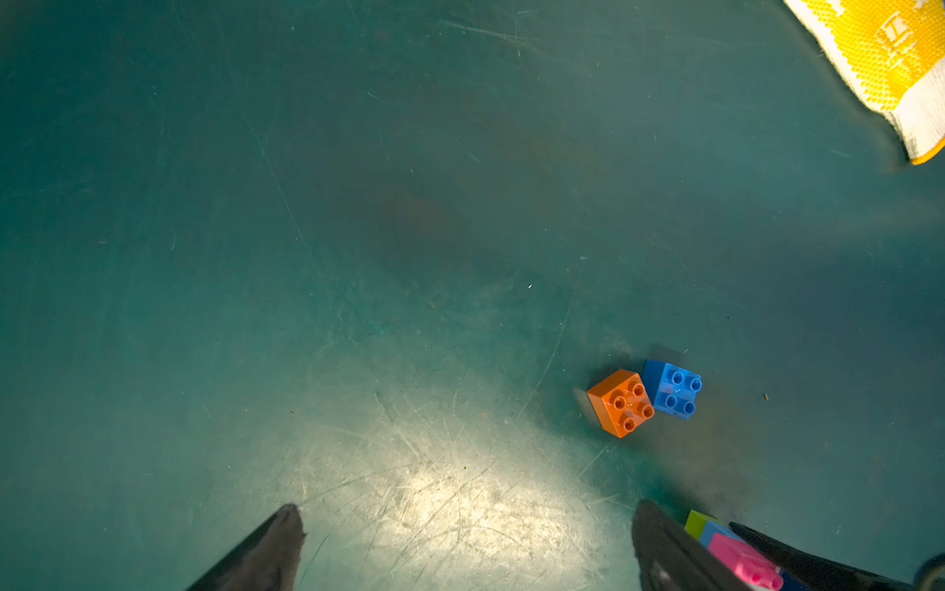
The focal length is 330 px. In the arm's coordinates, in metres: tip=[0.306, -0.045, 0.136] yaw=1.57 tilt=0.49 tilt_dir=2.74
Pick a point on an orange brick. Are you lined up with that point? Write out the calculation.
Orange brick: pixel (618, 397)
Going straight down, the gripper lands at: (428, 390)
Error right in the picture ≈ 0.123 m
Error up in the picture ≈ -0.005 m
Picture right, in the arm's axes = (cos(yaw), sin(yaw)) = (cos(1.57), sin(1.57)) = (0.001, 1.000)
Picture up, in the arm's axes = (-sin(yaw), cos(yaw)) = (-1.000, 0.001)
Move = error right * picture right + error up * picture up = 0.123 * (0.001, 1.000) + (-0.005) * (-1.000, 0.001) = (0.005, 0.123) m
Goal = tip + move = (0.306, -0.045) + (0.005, 0.123) = (0.311, 0.078) m
Distance to move = sqrt(0.005^2 + 0.123^2) = 0.123 m
Lined up (within 0.02 m)? 0.123 >= 0.02, so no
